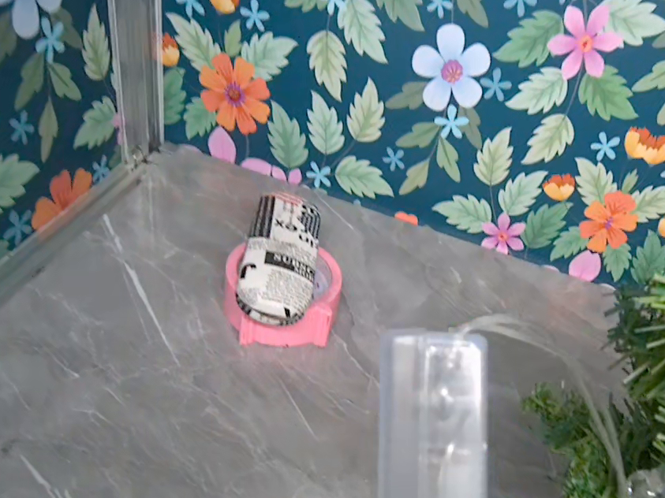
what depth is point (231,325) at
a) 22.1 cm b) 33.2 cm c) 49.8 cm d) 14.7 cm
c
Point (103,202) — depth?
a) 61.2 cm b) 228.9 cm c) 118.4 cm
a
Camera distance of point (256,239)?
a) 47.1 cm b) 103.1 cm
a
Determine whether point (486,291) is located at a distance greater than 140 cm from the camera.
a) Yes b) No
b
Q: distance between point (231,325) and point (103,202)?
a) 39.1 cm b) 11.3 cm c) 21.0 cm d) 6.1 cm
c
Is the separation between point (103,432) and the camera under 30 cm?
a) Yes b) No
b
